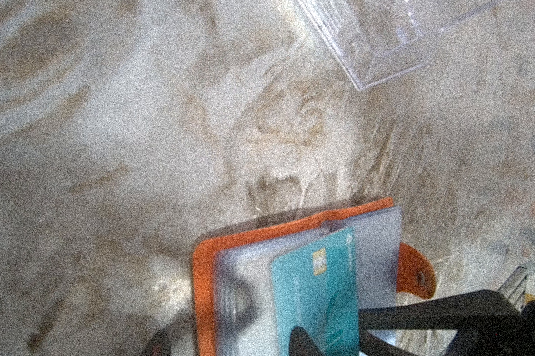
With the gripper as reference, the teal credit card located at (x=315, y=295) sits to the right.
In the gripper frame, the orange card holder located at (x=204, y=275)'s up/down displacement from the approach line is 1.7 centimeters up.
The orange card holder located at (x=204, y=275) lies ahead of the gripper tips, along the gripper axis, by 1.8 centimeters.
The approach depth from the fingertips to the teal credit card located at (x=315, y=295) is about 2.8 centimeters.
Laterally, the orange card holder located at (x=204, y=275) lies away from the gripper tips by 0.9 centimeters left.
